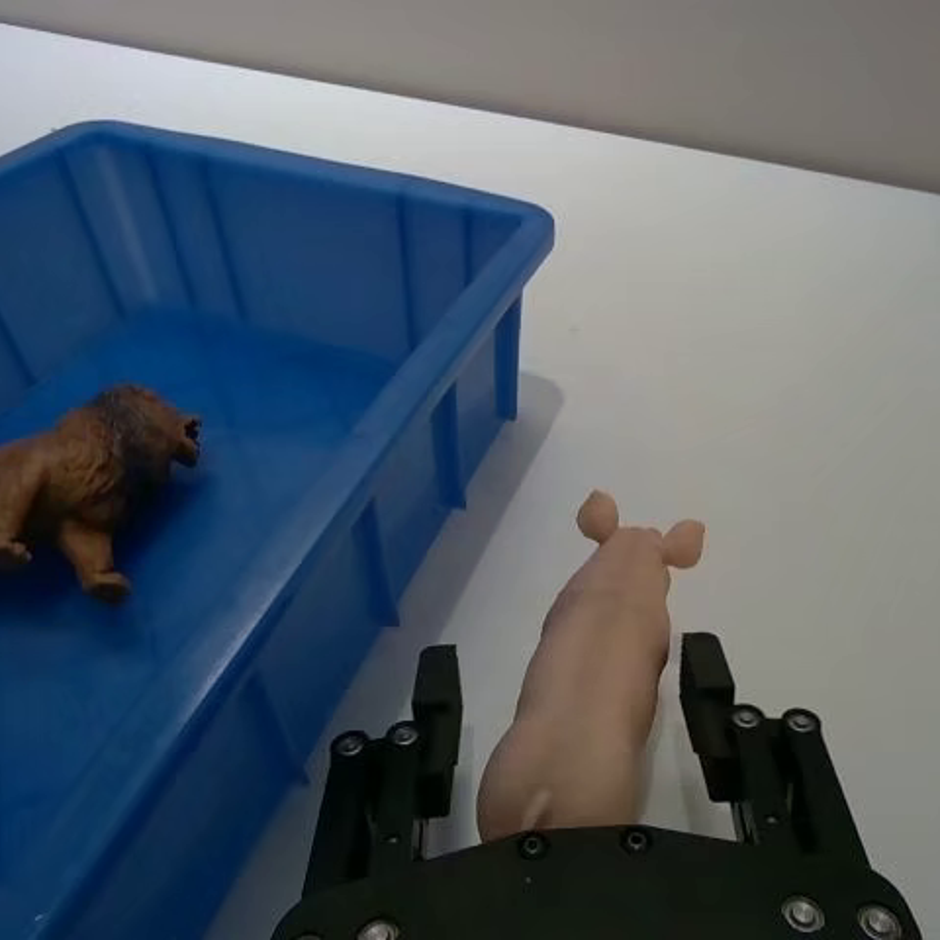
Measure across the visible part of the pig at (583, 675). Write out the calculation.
Real span ≈ 2.7 cm
Edges: (530, 662), (658, 694)
Span in the image = √((658 − 530)² + (694 − 662)²) = 132 px
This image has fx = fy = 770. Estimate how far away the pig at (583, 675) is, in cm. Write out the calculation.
Depth = focal length × real span ÷ span in the image = 770 × 2.7 ÷ 132 = 15.8 cm
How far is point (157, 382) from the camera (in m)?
0.281
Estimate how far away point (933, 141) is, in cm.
44.1
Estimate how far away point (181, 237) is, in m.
0.288
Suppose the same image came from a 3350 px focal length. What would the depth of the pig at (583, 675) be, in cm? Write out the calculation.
Depth = focal length × real span ÷ span in the image = 3350 × 2.7 ÷ 132 = 68.5 cm
